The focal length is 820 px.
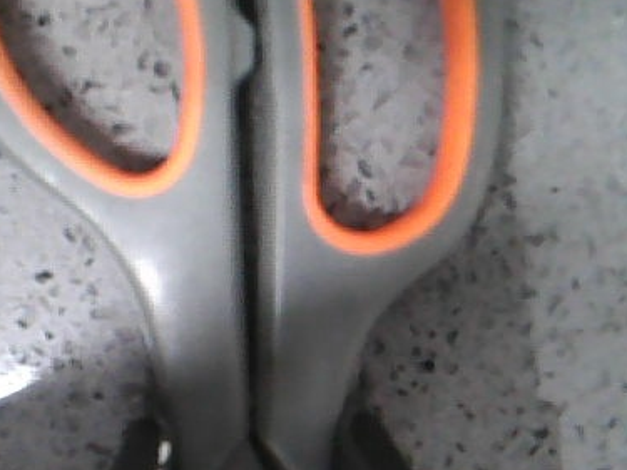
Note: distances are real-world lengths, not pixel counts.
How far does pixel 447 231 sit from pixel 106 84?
0.177 feet

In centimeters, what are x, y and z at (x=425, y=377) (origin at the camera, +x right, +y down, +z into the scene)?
(1.7, 2.2, 12.9)

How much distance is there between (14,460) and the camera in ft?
0.399

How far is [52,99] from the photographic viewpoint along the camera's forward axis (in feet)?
0.390

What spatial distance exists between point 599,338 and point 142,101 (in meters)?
0.079

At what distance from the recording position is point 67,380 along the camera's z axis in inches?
4.81

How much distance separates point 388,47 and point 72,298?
0.198 feet

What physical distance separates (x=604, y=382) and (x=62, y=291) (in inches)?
3.35

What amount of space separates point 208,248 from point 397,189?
0.031 m

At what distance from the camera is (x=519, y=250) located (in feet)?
0.427

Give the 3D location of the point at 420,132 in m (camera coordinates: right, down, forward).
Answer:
(0.016, -0.015, 0.125)

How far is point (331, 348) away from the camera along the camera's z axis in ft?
0.383

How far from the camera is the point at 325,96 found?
12.3 centimetres

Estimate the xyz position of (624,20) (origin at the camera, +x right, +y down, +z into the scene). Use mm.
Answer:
(47, -32, 131)

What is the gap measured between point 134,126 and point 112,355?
0.115 ft

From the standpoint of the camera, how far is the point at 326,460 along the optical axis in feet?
0.389

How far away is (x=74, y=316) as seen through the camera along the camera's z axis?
0.122m

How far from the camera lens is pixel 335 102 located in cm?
12.3
